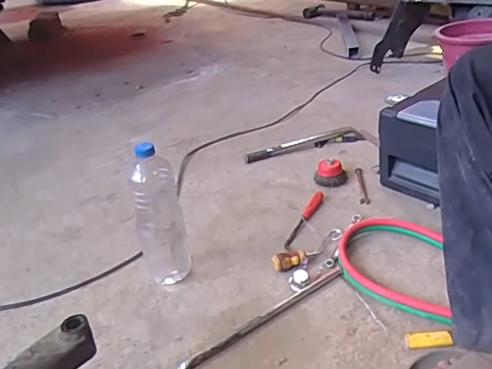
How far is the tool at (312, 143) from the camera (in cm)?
137.7
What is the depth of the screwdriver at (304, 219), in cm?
105.2
